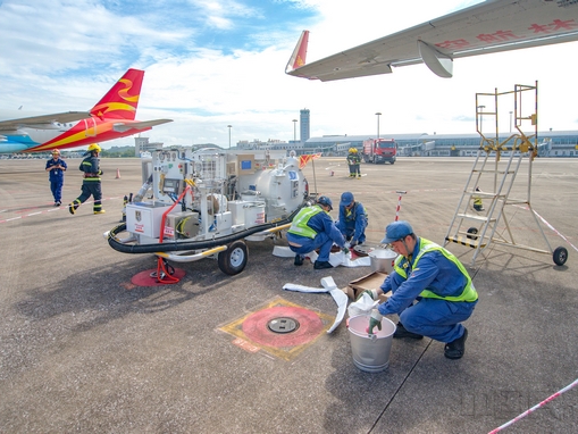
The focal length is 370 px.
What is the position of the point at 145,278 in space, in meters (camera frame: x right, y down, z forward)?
(-2.22, 0.96, 5.87)

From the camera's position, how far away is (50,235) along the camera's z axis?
8.63 m

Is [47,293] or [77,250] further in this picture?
[77,250]

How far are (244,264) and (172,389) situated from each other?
3.01m

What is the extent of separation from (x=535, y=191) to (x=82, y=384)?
18.8 meters

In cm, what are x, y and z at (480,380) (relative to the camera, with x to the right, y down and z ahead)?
(175, 148, 334)

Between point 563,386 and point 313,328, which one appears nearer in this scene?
point 563,386

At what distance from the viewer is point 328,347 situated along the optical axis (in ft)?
12.9

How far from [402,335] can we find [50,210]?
11.6 meters

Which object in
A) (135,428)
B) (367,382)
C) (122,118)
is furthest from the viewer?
(122,118)

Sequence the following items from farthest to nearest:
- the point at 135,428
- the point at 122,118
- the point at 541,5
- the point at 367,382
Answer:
the point at 122,118, the point at 541,5, the point at 367,382, the point at 135,428

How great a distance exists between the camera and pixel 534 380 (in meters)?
3.32

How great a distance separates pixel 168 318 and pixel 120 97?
2491 centimetres

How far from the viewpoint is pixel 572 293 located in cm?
525

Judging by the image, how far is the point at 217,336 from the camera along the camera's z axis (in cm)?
413

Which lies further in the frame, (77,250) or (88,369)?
(77,250)

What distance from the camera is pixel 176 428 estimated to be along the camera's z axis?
282cm

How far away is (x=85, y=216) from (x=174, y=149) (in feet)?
20.1

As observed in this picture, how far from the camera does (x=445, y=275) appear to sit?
140 inches

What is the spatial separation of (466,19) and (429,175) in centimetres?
2050

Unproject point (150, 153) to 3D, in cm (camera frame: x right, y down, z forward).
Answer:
(-261, -119, 714)

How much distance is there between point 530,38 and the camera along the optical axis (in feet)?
22.0

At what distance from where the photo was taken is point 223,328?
430cm
